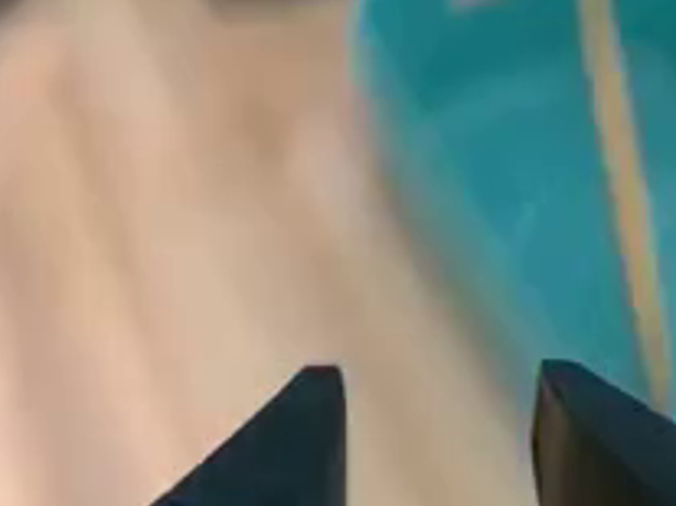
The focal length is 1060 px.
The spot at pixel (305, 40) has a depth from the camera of 0.40 metres.
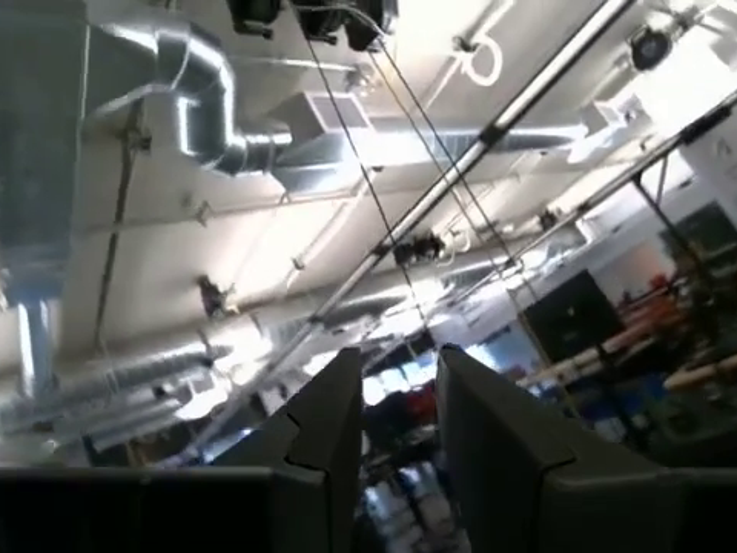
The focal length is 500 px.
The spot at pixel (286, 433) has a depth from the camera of 0.07 metres.
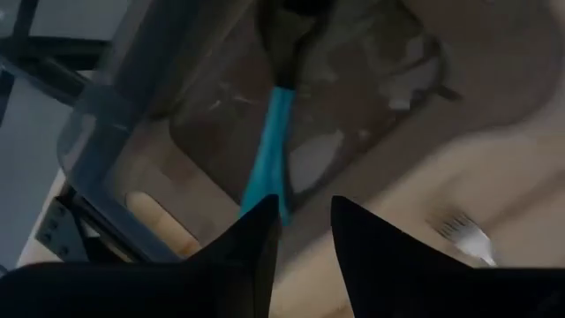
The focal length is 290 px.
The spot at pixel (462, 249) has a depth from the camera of 0.20 metres.
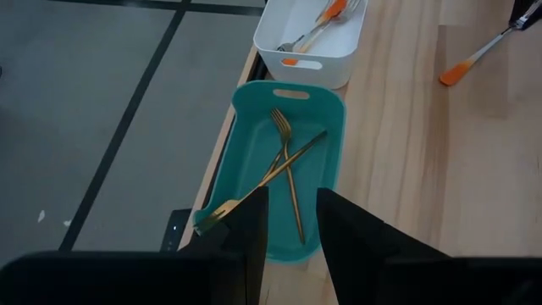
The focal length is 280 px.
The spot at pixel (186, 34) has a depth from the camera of 1.68 metres.
